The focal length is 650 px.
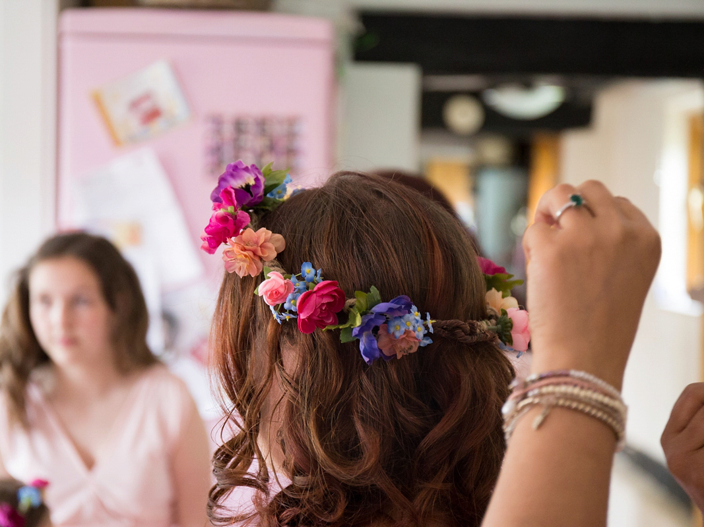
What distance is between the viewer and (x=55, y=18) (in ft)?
6.64

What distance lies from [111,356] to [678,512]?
3.47 metres

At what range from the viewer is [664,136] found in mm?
4789

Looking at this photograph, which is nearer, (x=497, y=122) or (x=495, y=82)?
(x=495, y=82)

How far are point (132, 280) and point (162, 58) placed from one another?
701 millimetres

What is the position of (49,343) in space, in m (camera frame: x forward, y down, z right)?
(1.60, 0.20, -0.75)

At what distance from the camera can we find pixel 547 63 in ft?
9.67

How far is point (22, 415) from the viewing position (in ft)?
5.22

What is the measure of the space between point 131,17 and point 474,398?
1.71 meters

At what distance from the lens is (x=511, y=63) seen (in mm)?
2946

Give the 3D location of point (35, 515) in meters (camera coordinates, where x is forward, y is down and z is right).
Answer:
(1.37, 0.53, -0.67)

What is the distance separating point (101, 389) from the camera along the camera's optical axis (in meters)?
1.65

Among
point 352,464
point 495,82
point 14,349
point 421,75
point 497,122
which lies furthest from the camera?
point 497,122

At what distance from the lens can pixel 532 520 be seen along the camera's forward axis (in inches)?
18.1

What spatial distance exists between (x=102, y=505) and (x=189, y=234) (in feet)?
2.65

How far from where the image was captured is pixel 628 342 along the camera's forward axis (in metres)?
0.50

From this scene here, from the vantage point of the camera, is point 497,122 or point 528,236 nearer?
point 528,236

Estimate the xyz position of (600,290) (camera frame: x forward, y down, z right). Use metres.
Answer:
(0.49, 0.02, 0.18)

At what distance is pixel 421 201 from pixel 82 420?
1248mm

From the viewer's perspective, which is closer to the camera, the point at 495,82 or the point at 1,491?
the point at 1,491

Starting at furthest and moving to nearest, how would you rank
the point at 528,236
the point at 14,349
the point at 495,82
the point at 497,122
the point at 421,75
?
the point at 497,122 → the point at 495,82 → the point at 421,75 → the point at 14,349 → the point at 528,236

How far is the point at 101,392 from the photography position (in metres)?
1.65

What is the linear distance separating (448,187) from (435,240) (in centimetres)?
988
